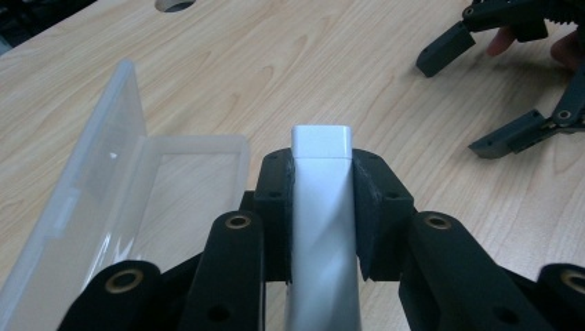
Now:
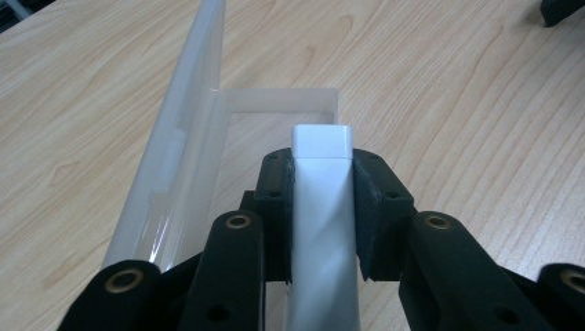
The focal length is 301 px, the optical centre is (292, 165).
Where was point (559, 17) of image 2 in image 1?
[435, 70]
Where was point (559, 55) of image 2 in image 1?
[433, 102]
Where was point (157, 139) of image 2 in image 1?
[56, 197]
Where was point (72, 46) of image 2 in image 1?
[25, 92]
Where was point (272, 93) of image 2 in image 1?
[194, 138]
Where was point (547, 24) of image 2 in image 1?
[426, 75]
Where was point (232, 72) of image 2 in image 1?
[167, 117]
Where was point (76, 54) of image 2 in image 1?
[28, 100]
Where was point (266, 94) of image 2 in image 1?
[189, 139]
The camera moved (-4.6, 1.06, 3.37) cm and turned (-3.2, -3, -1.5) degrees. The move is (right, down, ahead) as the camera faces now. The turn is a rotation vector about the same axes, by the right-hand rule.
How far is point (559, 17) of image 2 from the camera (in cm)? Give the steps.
Match in image 1: (435, 70)
Lens distortion: small
With the camera's turn undone = (435, 70) rotated by (3.2, 3, 1.5) degrees = (461, 52)
Disparity in x = 461 - 559 = -98 px
Pixels from centre = 461 - 292 = 169 px
Depth = (focal length * move right - pixels from centre * move ahead) / disparity = (301 * (-4.6) - 169 * 3.37) / (-98) = (-1384.6 - 569.53) / (-98) = -1954.13 / (-98) = 19.9 cm
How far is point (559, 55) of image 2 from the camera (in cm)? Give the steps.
Match in image 1: (433, 102)
Lens distortion: small
With the camera's turn undone = (433, 102) rotated by (3.2, 3, 1.5) degrees = (457, 86)
Disparity in x = 457 - 559 = -102 px
Pixels from centre = 457 - 292 = 165 px
Depth = (focal length * move right - pixels from centre * move ahead) / disparity = (301 * (-4.6) - 165 * 3.37) / (-102) = (-1384.6 - 556.05) / (-102) = -1940.65 / (-102) = 19.0 cm
